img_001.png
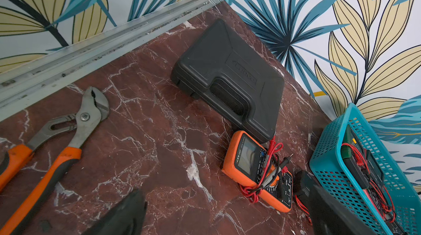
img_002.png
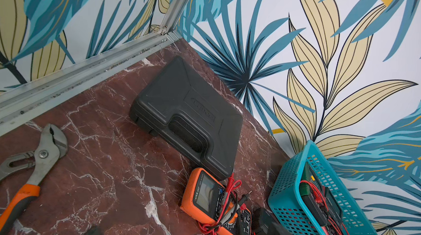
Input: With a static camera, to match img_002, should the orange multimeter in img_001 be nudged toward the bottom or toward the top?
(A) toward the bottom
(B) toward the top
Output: A
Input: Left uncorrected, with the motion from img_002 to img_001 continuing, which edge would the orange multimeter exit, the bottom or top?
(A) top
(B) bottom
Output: A
